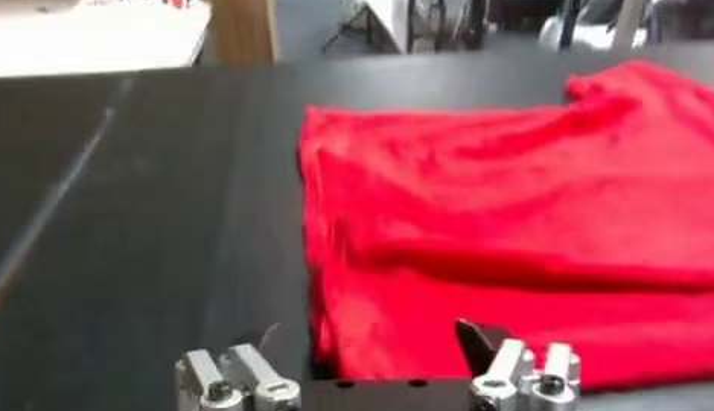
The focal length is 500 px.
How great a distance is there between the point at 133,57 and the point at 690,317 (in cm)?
77.0

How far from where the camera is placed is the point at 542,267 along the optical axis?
1.014 feet

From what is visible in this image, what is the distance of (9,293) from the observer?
0.311m

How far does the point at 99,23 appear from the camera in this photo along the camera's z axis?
0.884m

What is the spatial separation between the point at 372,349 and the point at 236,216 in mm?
173

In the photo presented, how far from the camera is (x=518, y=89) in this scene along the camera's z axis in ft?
1.968

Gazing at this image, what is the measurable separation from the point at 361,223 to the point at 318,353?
0.108 meters

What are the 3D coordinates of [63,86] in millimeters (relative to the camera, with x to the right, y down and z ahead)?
(-368, -149, 619)

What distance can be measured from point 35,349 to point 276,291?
137 millimetres

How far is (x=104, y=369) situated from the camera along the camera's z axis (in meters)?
0.261

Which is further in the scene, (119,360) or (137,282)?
(137,282)

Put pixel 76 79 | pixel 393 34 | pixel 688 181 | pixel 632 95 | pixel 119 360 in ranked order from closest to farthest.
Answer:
pixel 119 360 → pixel 688 181 → pixel 632 95 → pixel 76 79 → pixel 393 34

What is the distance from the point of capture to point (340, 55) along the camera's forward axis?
133.78 inches

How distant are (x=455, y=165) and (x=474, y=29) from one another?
6.949ft

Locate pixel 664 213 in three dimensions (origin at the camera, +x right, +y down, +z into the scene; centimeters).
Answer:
(22.9, 0.6, 37.4)

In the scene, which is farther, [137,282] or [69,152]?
[69,152]

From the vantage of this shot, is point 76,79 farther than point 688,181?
Yes

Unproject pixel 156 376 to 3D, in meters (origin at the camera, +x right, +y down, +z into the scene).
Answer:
(-0.105, 0.090, 0.258)

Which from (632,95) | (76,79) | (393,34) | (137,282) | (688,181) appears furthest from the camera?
(393,34)

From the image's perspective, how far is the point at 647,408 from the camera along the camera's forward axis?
0.238 m

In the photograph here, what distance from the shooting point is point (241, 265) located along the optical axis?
335mm

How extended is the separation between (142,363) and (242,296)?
2.71 inches

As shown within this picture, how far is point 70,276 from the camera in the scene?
1.062ft
